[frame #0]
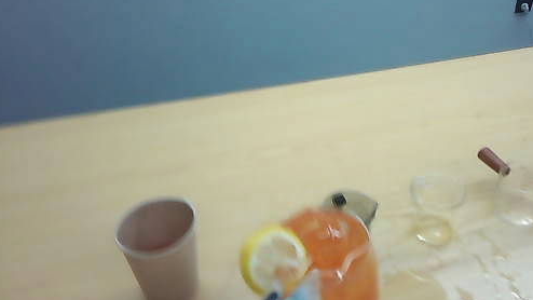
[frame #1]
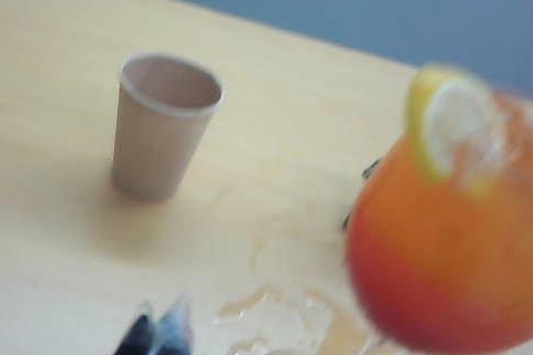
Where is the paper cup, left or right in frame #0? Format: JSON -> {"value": "left"}
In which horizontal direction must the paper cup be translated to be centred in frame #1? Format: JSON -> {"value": "right"}
